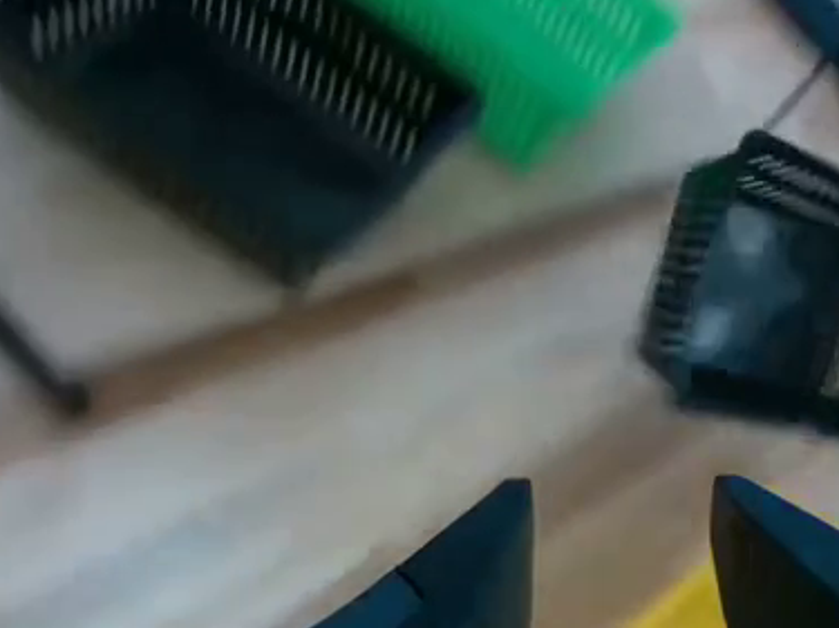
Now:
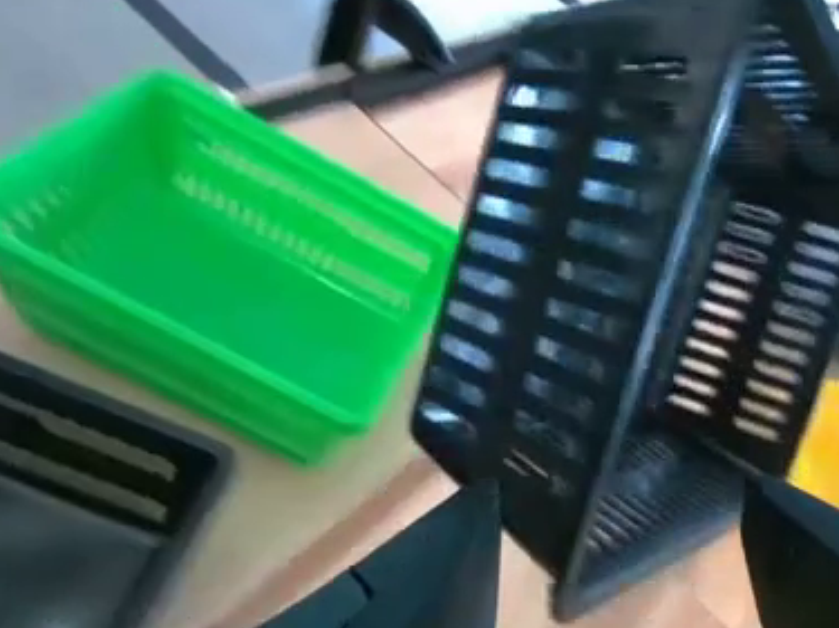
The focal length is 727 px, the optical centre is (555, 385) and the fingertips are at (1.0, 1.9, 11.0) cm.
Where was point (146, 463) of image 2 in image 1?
[416, 90]
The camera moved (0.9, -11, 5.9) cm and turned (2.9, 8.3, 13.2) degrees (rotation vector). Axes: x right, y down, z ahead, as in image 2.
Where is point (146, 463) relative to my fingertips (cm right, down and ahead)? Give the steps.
In image 1: (416, 90)
Lens distortion: small
Corrected for the turn = (416, 90) rotated by (-2.9, -8.3, -13.2) degrees = (245, 172)
Disparity in y = 172 - 463 = -291 px
Pixels from centre = 172 - 385 = -213 px
Depth = (focal length × move down - pixels from centre × move ahead) / disparity = (727 × (-11) - (-213) × 5.9) / (-291) = (-7997 - (-1256.7)) / (-291) = -6740.3 / (-291) = 23.2 cm
Right of the camera = (x - centre x) × depth / focal length = (146 - 555) × 23.2 / 727 = -13.1 cm
Down from the camera = (y - centre y) × depth / focal length = (463 - 385) × 23.2 / 727 = 2.5 cm
From the fingertips = (right, down, depth) - fingertips = (-13.1, 2.5, 23.2) - (1.0, 1.9, 11.0) = (-14.1, 0.6, 12.2) cm
If I closed now, would that point be between the fingertips? no
